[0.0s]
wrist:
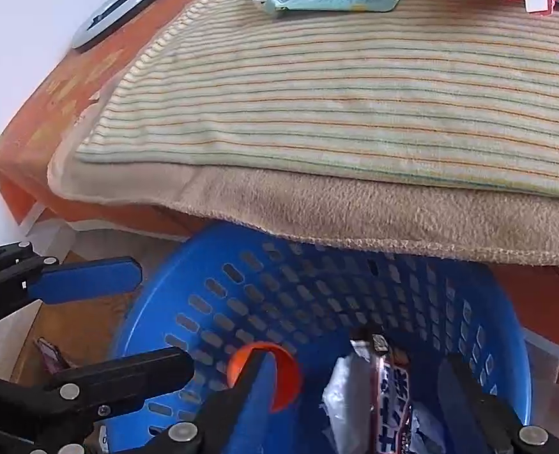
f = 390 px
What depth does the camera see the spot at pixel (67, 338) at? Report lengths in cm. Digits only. 68.8
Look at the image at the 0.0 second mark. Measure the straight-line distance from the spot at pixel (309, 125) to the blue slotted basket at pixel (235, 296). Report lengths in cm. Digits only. 16.3
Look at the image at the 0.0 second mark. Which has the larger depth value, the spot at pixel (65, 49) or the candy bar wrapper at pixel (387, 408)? spot at pixel (65, 49)
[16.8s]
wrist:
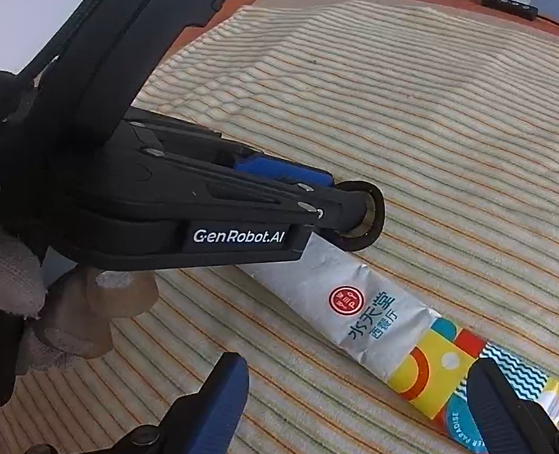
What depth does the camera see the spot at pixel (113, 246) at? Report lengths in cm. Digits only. 8.6
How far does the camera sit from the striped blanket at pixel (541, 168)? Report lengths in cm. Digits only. 18.7
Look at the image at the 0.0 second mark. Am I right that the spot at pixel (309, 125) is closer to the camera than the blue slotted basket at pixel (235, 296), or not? Yes.
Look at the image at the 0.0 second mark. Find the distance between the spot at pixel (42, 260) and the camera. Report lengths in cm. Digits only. 17.1
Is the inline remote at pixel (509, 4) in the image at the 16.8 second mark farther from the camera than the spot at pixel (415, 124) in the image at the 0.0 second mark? Yes.
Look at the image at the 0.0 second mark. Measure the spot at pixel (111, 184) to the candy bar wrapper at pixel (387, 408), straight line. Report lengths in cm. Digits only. 28.5
